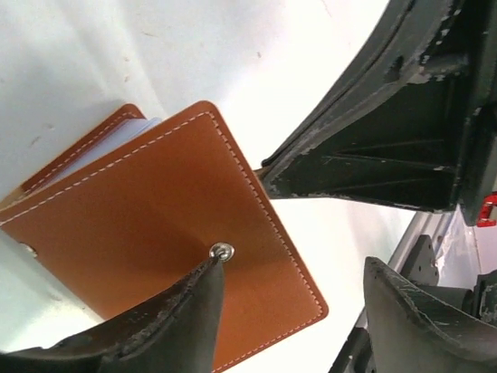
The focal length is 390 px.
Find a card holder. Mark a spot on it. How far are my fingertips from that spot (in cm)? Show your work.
Where the fingertips would meet: at (293, 265), depth: about 14.9 cm
Card holder: at (120, 225), depth: about 13.6 cm
Ahead = object depth - fingertip depth = 13.6 - 14.9 = -1.3 cm
Right of the fingertips: about -6.0 cm
Down from the fingertips: about -1.5 cm
Distance = sqrt(ahead^2 + right^2 + down^2) = sqrt((-1.3)^2 + (-6.0)^2 + (-1.5)^2) = 6.3 cm
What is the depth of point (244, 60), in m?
0.230
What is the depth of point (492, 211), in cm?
14.2
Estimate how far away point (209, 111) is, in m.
0.128
